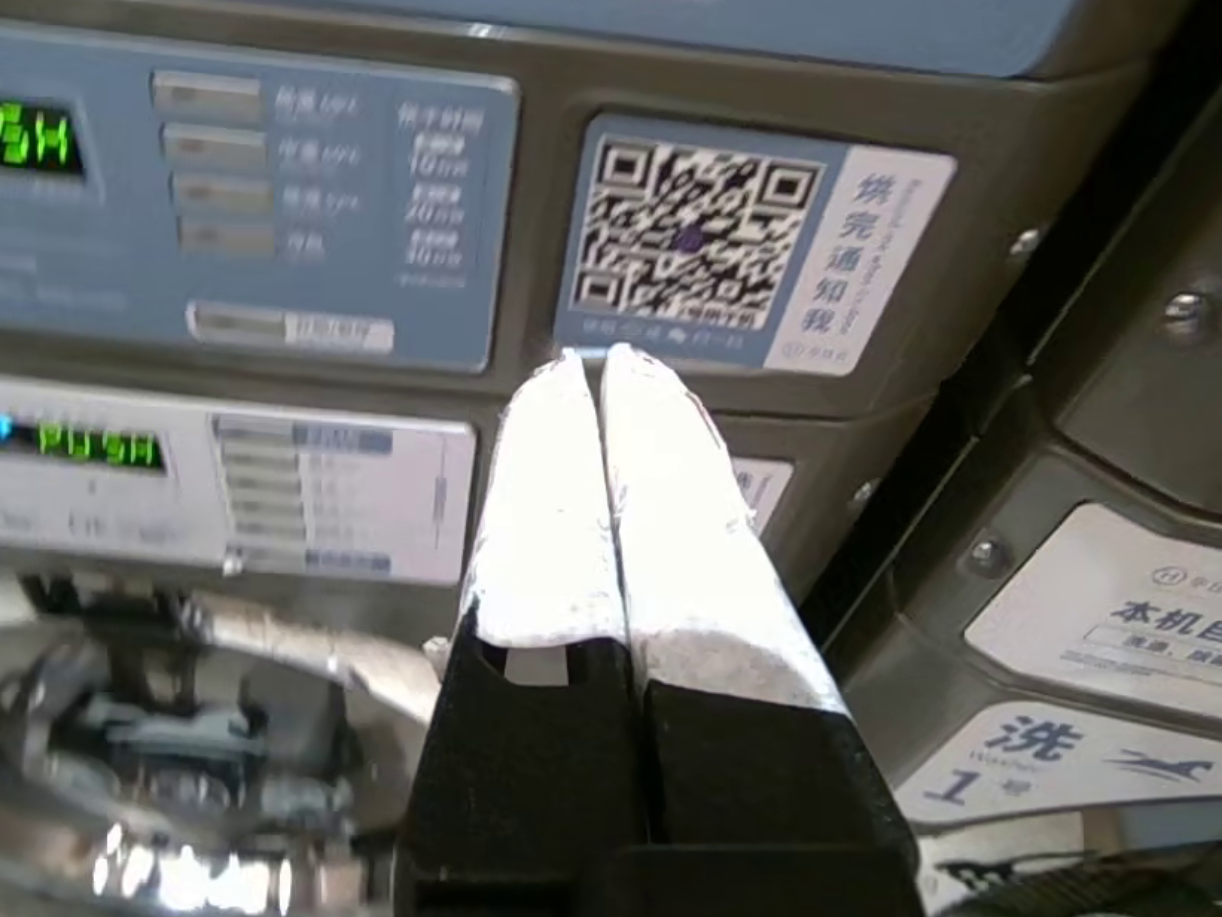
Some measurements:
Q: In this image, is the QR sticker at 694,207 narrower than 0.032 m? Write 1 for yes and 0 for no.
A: 0
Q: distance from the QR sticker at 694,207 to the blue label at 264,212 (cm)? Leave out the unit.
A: 12.1
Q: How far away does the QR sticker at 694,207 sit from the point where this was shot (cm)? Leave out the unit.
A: 27.5
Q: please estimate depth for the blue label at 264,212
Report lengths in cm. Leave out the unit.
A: 27.1
